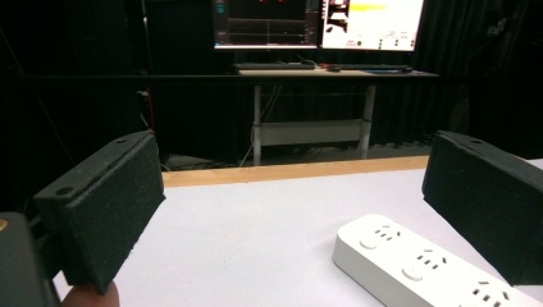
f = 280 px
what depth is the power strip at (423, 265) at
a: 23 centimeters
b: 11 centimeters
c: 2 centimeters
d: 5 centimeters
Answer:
a
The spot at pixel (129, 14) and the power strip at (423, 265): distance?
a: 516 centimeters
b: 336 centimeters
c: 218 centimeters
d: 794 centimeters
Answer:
c
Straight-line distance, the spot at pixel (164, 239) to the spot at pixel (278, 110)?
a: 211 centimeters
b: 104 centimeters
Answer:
a
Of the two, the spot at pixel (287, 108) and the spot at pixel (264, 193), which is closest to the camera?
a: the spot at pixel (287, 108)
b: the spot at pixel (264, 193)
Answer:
b
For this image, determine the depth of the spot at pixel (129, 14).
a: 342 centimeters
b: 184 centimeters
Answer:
b
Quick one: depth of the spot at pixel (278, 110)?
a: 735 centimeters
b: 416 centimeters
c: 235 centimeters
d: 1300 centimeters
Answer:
c
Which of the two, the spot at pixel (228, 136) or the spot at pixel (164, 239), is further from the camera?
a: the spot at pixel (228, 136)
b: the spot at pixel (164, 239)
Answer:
a
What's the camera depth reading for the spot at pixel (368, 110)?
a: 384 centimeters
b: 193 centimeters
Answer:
b
